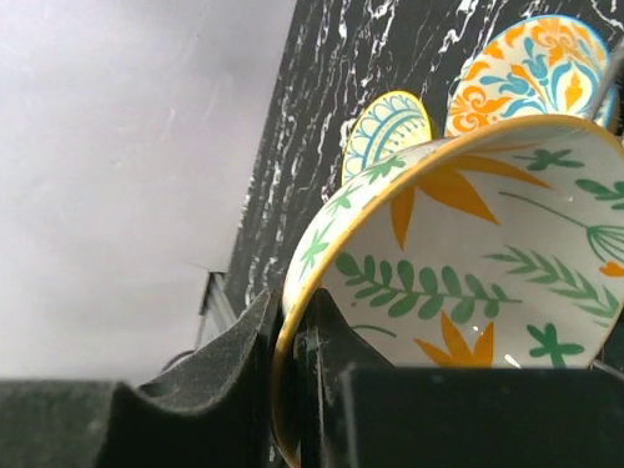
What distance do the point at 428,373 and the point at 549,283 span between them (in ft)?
0.509

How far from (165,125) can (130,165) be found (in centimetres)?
8.6

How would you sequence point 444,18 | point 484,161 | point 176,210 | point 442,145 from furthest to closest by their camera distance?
point 176,210
point 444,18
point 484,161
point 442,145

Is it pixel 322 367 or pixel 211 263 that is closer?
pixel 322 367

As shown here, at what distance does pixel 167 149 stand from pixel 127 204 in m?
0.115

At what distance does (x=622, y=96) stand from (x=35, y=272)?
0.844m

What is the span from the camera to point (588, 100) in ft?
0.994

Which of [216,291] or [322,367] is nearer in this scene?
[322,367]

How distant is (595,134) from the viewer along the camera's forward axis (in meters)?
0.125

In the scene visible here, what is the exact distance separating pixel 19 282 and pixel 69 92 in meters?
0.330

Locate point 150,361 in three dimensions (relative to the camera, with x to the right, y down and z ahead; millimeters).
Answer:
(-325, 257, 989)

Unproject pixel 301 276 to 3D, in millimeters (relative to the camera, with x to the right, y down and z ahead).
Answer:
(-2, 10, 117)

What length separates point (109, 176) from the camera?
2.588 ft

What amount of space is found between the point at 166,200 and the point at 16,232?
23.4 centimetres

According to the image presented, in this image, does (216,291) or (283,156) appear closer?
(283,156)

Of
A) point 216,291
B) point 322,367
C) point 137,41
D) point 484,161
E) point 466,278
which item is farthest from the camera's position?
point 216,291

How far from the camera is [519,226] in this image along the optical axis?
0.547 ft

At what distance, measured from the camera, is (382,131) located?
452 millimetres

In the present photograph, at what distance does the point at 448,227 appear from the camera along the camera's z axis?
0.567 feet

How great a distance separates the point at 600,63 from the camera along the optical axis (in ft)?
0.866

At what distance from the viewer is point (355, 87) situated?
0.573m

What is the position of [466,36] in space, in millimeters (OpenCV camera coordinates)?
(133, -170, 422)

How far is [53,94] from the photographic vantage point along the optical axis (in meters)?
0.705
